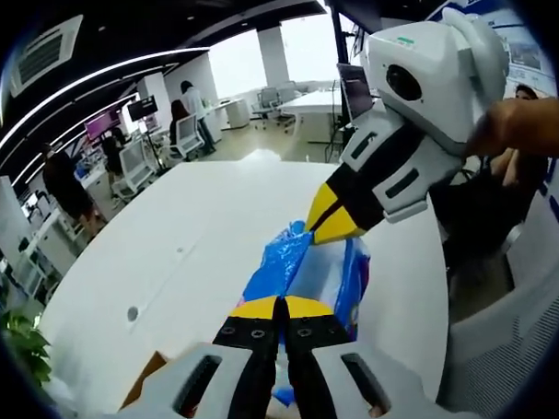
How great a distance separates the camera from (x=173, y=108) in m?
2.194

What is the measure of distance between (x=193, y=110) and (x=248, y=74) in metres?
2.385

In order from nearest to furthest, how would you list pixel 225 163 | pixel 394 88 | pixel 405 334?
pixel 394 88 < pixel 405 334 < pixel 225 163

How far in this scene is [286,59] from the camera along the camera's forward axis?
371.0cm

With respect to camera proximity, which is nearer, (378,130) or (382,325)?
(378,130)

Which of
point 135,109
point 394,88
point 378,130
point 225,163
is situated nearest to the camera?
point 394,88

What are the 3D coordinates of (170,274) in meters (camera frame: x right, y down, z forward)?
(-0.255, 0.153, 0.388)

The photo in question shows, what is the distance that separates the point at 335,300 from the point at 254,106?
508.6 centimetres

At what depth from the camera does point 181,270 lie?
15.54 inches

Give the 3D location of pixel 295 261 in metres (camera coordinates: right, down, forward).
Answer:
(0.011, 0.038, 0.138)

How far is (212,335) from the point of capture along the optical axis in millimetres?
270

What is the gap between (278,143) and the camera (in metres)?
3.190

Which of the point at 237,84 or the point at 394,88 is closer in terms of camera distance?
the point at 394,88

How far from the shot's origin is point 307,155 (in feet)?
8.655

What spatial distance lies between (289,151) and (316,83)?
96.64 inches

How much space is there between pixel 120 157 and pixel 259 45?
429.9cm

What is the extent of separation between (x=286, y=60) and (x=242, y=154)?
9.444 ft

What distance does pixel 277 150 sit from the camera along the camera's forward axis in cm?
293.2

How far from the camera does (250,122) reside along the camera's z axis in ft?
15.522

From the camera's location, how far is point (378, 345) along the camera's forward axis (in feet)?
0.694

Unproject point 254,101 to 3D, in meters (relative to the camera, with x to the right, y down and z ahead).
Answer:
(-0.653, -2.795, 4.490)

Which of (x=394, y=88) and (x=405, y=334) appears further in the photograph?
(x=405, y=334)

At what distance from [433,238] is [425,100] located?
0.399m
